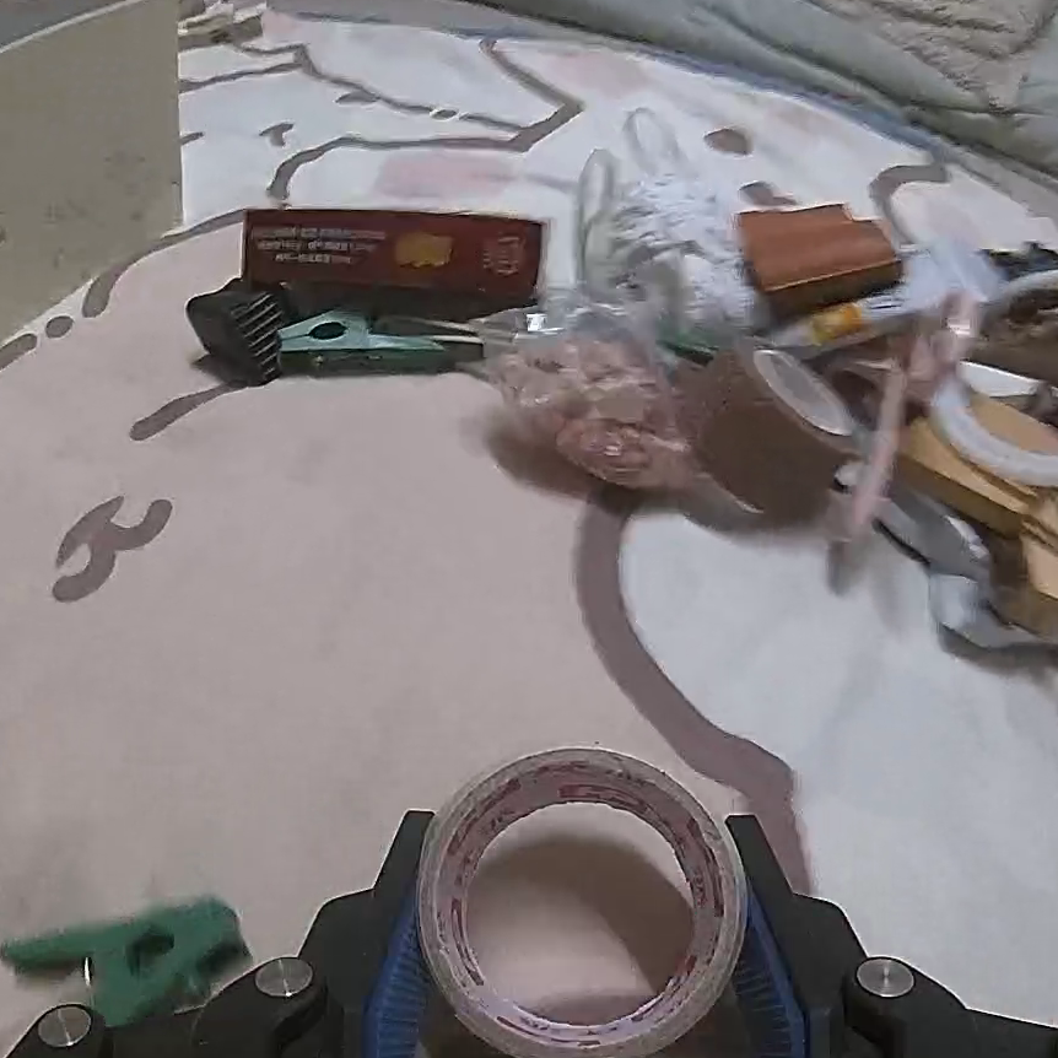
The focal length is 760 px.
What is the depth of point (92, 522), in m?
0.160
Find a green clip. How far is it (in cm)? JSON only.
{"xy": [150, 964], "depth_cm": 10.5}
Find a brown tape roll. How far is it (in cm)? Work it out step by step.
Position in the image: (771, 431)
Opposite edges: (697, 376), (832, 478)
Size in pixels = sqrt((832 - 697)^2 + (478 - 376)^2) = 169 px
Actual size ≈ 4.1 cm
Depth = focal length * actual size / size in pixels = 760 * 4.1 / 169 = 18.4 cm
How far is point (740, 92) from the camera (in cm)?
33.4
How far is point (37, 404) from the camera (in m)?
0.182
